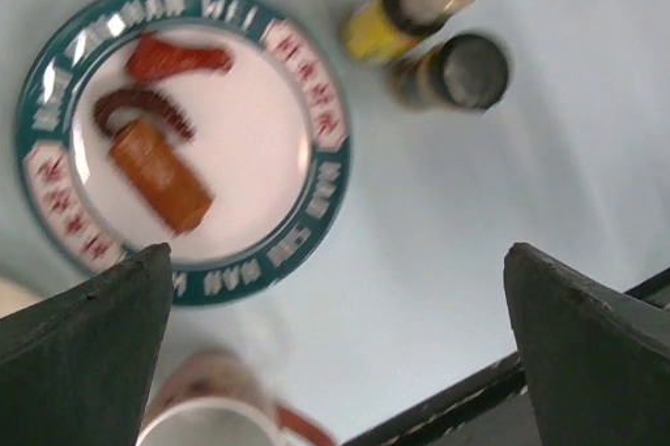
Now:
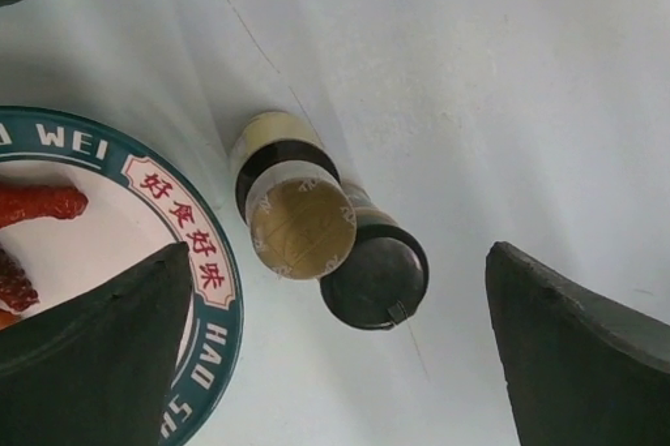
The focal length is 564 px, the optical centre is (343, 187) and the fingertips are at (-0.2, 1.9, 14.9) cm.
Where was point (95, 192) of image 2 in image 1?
[240, 55]
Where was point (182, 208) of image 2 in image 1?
[307, 66]
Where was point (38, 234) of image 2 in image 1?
[198, 83]
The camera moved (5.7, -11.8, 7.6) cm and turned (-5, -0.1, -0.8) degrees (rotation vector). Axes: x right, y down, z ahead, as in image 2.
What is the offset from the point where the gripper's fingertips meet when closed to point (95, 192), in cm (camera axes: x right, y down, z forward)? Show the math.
Match in image 1: (240, 55)
Lens distortion: small
With the camera's turn undone = (240, 55) rotated by (5, 0.1, 0.8) degrees = (241, 0)
Shift in y = 0 - 192 = -192 px
Pixels from centre = 0 - 187 = -187 px
Depth = (focal length * move down - pixels from centre * move ahead) / shift = (564 * (-11.8) - (-187) * 7.6) / (-192) = (-6655.2 - (-1421.2)) / (-192) = -5234 / (-192) = 27.3 cm
Right of the camera = (x - centre x) * depth / focal length = (95 - 343) * 27.3 / 564 = -12.0 cm
Down from the camera = (y - centre y) * depth / focal length = (192 - 187) * 27.3 / 564 = 0.2 cm
Offset = (right, down, depth) - fingertips = (-12.0, 0.2, 27.3) - (-0.2, 1.9, 14.9) = (-11.8, -1.7, 12.4) cm
Between the fingers? no
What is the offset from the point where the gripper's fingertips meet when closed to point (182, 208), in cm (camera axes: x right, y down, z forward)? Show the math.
Match in image 1: (307, 66)
Lens distortion: small
With the camera's turn undone = (307, 66) rotated by (5, 0.1, 0.8) degrees = (309, 13)
Shift in y = 13 - 208 = -195 px
Pixels from centre = 13 - 187 = -174 px
Depth = (focal length * move down - pixels from centre * move ahead) / shift = (564 * (-11.8) - (-174) * 7.6) / (-195) = (-6655.2 - (-1322.4)) / (-195) = -5332.8 / (-195) = 27.3 cm
Right of the camera = (x - centre x) * depth / focal length = (182 - 343) * 27.3 / 564 = -7.8 cm
Down from the camera = (y - centre y) * depth / focal length = (208 - 187) * 27.3 / 564 = 1.0 cm
Offset = (right, down, depth) - fingertips = (-7.8, 1.0, 27.3) - (-0.2, 1.9, 14.9) = (-7.6, -0.9, 12.4) cm
Between the fingers? no
